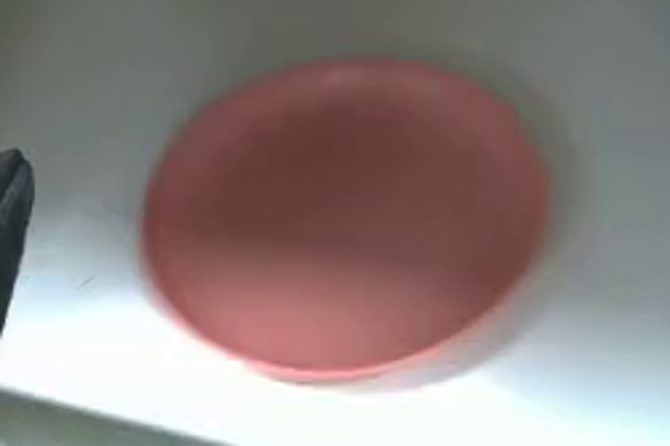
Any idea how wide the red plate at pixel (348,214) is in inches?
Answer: 6.7
